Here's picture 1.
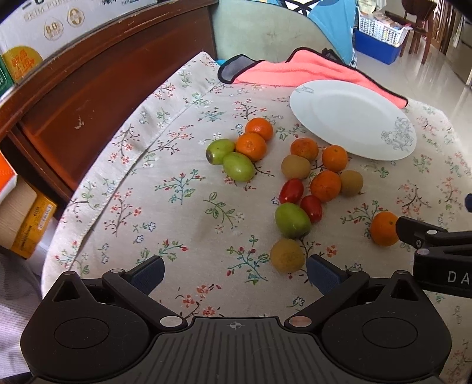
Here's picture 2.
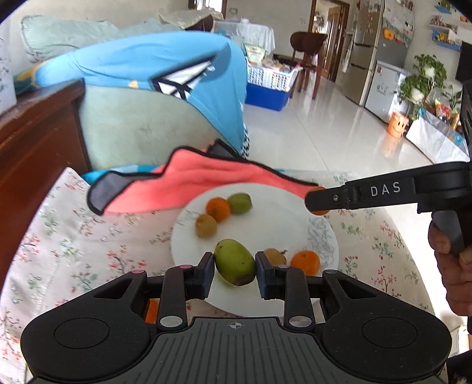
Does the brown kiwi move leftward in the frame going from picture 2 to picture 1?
no
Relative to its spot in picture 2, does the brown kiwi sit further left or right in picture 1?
right
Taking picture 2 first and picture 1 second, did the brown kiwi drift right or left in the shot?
right
